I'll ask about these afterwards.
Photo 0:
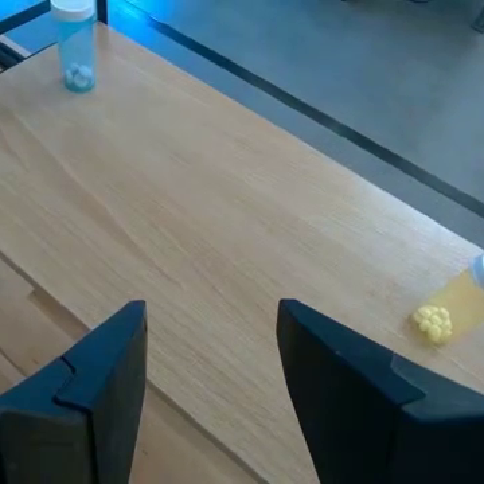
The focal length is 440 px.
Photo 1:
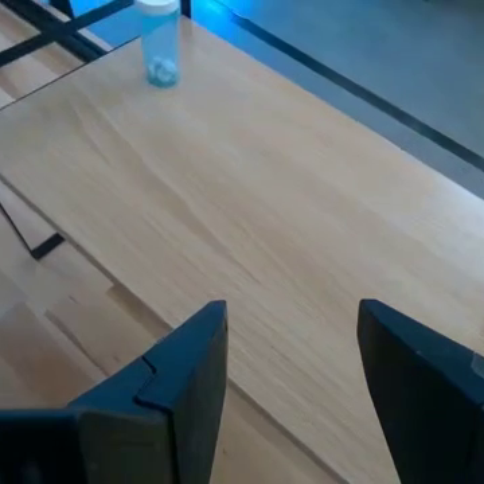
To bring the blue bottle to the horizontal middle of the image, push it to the right.
